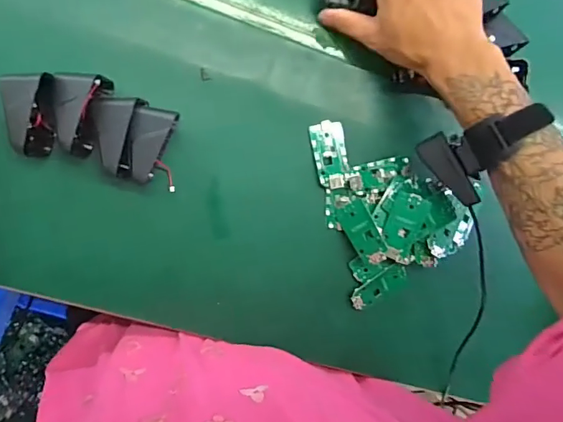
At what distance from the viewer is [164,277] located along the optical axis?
432mm

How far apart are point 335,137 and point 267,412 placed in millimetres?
256

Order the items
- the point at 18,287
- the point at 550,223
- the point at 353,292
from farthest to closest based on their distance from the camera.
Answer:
1. the point at 353,292
2. the point at 18,287
3. the point at 550,223

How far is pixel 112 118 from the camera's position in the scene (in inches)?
14.46

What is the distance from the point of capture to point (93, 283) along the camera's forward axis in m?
0.411

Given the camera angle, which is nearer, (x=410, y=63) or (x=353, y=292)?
(x=410, y=63)

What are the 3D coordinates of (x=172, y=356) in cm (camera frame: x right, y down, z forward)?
(-9.8, 13.0, 40.4)

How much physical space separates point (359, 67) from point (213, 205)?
196 millimetres

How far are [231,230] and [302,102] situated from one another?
0.142 metres

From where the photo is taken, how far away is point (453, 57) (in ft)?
1.268

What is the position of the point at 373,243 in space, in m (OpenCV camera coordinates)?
(0.088, 0.031, 0.444)

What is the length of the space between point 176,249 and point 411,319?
259 mm

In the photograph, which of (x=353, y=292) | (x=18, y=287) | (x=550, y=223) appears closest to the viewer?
(x=550, y=223)

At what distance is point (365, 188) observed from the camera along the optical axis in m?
0.457

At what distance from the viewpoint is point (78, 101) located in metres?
0.361

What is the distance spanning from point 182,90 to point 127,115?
6.7cm

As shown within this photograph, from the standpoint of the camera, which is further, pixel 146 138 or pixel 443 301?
pixel 443 301

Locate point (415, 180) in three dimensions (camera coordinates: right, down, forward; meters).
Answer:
(0.133, -0.031, 0.465)

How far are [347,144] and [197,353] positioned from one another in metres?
0.243

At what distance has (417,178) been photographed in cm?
46.4

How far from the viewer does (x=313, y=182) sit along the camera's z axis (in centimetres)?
44.8

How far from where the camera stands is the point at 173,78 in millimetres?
414

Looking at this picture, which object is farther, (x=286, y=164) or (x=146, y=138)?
(x=286, y=164)
